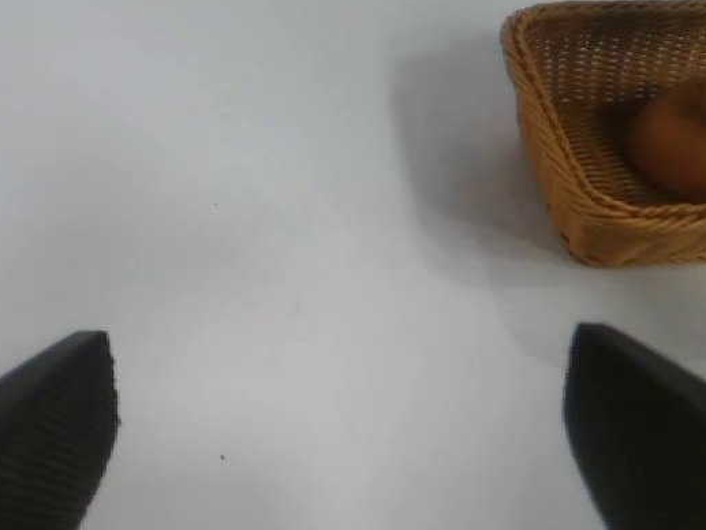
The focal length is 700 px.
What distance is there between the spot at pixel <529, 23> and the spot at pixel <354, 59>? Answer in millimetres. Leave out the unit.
158
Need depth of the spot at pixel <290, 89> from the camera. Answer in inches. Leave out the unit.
21.5
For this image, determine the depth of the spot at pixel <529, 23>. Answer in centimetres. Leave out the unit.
46.4
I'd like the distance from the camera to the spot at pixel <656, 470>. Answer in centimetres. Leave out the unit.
9.6
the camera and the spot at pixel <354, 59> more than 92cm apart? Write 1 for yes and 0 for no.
0
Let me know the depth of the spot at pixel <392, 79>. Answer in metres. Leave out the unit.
0.557
